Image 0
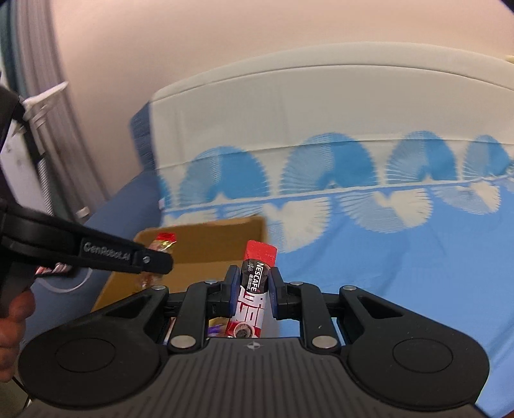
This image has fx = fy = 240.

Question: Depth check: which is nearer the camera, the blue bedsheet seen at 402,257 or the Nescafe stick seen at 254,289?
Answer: Pretty sure it's the Nescafe stick.

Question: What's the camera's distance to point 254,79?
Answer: About 58.2 centimetres from the camera.

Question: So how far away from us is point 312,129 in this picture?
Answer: Estimated at 59.7 centimetres.

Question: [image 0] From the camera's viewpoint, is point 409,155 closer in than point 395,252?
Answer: no

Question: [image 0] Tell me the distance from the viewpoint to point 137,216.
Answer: Roughly 60.4 centimetres from the viewpoint.

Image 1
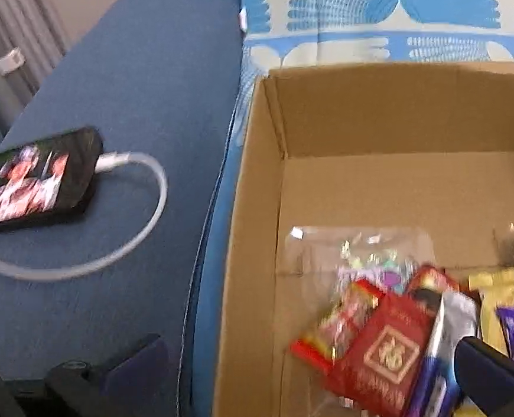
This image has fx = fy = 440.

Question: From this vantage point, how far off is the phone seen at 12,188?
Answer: The phone seen at 12,188 sits about 27.4 centimetres away.

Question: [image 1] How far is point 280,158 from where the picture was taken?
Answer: Looks like 41.8 centimetres.

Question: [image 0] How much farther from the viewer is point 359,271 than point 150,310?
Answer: That's about 35.7 centimetres.

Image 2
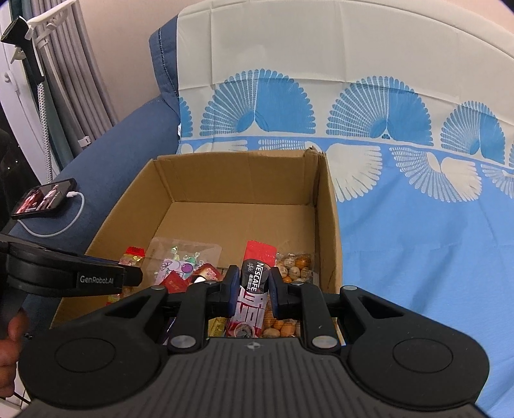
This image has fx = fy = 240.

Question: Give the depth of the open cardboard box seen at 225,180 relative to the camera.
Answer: 39.4 centimetres.

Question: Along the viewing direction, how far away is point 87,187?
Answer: It's 33.7 centimetres away.

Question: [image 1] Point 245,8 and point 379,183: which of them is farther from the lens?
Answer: Point 245,8.

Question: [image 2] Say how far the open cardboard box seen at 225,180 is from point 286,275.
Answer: Close to 19.1 centimetres.

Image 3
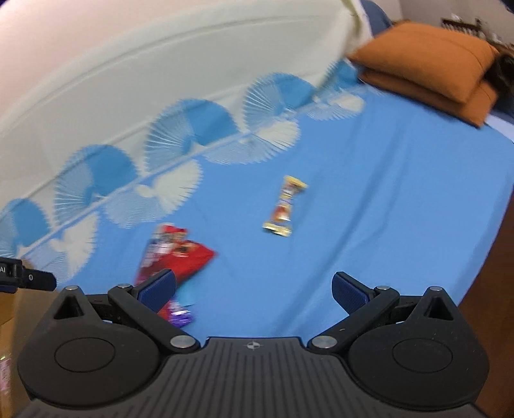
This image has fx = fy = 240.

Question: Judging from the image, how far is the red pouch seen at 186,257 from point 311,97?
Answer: The distance is about 63.5 centimetres.

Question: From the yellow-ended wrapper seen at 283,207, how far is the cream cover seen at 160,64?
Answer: Close to 51.1 centimetres.

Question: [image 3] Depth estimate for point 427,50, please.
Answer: Maybe 47.6 centimetres.

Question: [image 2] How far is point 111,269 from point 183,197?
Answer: The distance is about 32.0 centimetres.

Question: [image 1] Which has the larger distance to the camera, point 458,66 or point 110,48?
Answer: The farther one is point 110,48.

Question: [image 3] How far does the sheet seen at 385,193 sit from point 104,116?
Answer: 67.2 centimetres

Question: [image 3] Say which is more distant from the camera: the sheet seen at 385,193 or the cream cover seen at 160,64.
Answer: The cream cover is further away.

